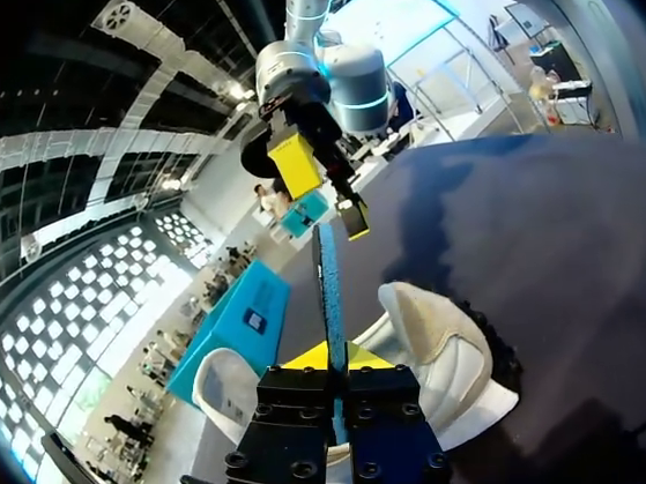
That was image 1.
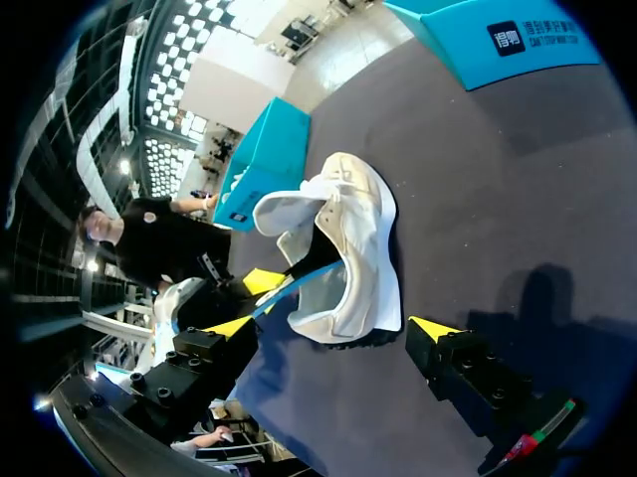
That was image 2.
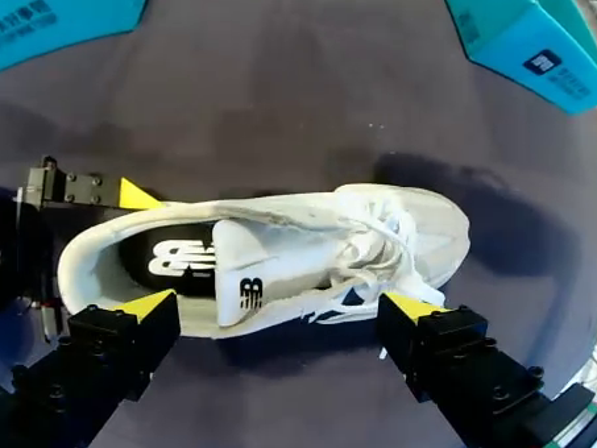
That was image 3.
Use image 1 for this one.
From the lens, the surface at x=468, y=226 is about 28.4 cm away.
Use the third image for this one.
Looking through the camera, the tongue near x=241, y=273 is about 11.9 cm away.
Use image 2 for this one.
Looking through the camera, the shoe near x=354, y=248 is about 21.0 cm away.
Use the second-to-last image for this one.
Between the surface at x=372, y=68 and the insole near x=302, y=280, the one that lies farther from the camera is the surface at x=372, y=68.
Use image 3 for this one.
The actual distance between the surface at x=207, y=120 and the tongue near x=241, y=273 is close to 15.8 cm.
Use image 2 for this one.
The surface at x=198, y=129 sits 534.8 cm from the camera.
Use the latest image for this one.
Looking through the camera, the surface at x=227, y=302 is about 11.9 cm away.
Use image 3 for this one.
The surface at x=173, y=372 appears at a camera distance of 21.0 cm.
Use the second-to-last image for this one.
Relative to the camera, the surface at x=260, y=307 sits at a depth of 19.8 cm.
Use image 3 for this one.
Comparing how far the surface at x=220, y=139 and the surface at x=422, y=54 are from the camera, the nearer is the surface at x=220, y=139.
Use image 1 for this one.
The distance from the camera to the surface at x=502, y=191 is 26.8 cm.
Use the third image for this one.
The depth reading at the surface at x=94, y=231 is 11.2 cm.
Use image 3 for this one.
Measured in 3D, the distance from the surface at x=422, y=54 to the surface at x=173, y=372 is 42.4 cm.
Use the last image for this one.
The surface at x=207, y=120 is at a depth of 21.8 cm.
